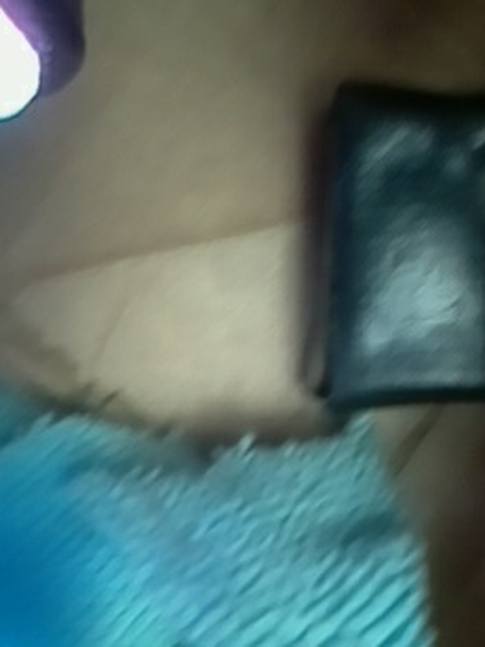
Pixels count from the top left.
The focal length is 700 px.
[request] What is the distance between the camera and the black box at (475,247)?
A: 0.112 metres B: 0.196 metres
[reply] A
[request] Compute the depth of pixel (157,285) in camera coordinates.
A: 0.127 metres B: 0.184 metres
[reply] A
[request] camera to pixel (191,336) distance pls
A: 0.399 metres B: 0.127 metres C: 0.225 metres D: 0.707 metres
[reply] B
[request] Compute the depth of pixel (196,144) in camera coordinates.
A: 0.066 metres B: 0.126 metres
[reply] B
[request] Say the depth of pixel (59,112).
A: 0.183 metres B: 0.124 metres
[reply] B
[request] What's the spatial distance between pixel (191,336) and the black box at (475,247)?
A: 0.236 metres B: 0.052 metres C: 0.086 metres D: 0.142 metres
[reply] B
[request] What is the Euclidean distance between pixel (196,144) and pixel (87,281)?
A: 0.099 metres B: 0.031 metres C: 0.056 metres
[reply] B
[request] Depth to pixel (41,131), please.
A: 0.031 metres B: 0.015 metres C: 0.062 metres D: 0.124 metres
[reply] D
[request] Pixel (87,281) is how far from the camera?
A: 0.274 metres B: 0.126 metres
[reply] B
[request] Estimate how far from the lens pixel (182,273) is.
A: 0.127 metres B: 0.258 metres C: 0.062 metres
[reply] A
